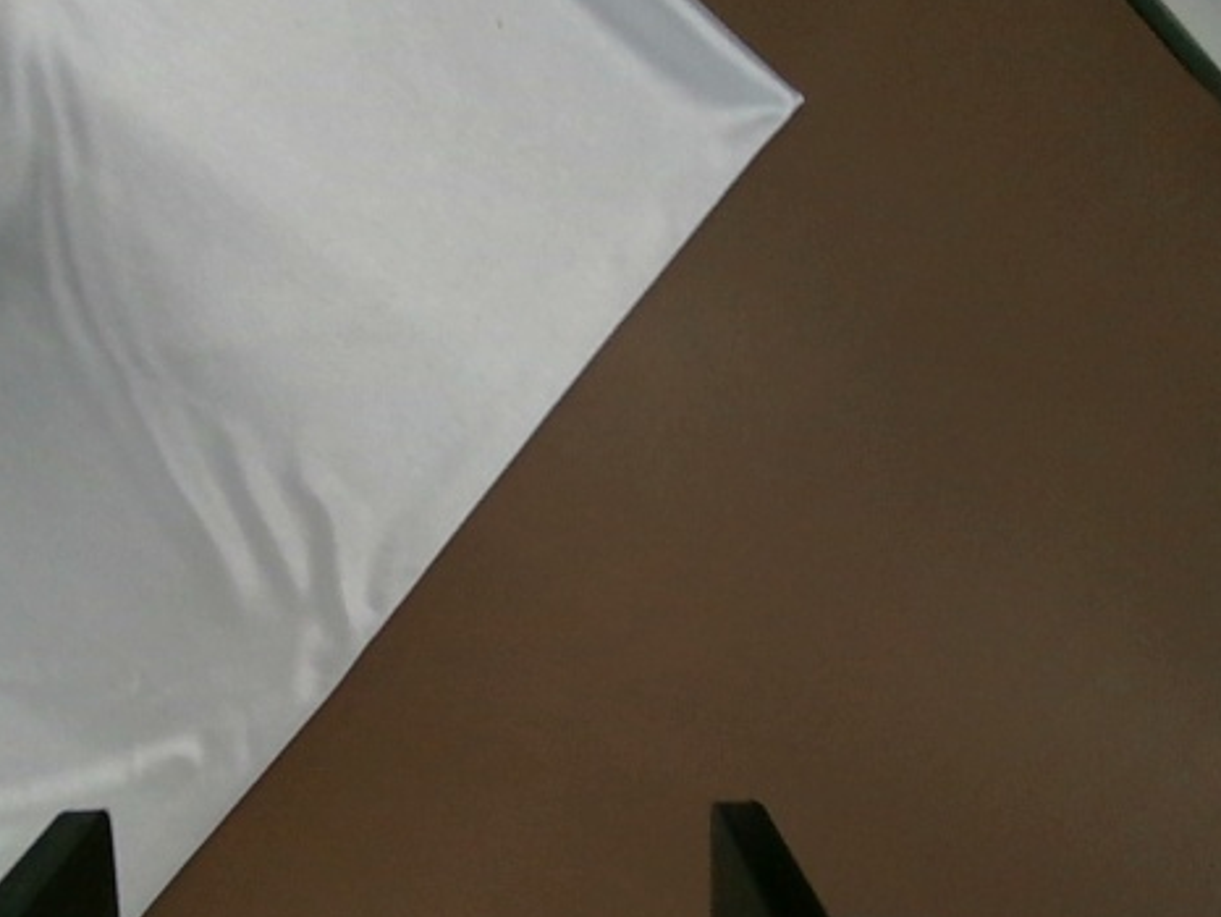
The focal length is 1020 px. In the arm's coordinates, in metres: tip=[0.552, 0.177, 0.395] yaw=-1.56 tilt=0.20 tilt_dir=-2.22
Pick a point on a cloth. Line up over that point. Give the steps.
Cloth: pixel (300, 134)
Where the gripper would land: (341, 393)
Offset right in the image ≈ -0.015 m
Offset up in the image ≈ 0.133 m
Image right, in the arm's axes = (cos(yaw), sin(yaw)) = (cos(-1.56), sin(-1.56)) = (0.011, -1.000)
Image up, in the arm's axes = (-sin(yaw), cos(yaw)) = (1.000, 0.011)
Move = offset right × image right + offset up × image up = -0.015 × (0.011, -1.000) + 0.133 × (1.000, 0.011) = (0.133, 0.016) m
Goal = tip + move = (0.552, 0.177) + (0.133, 0.016) = (0.685, 0.193) m
Length of the move = √(0.133² + 0.016²) = 0.134 m
Lined up before the move (within 0.02 m)? 0.134 ≥ 0.02, so no
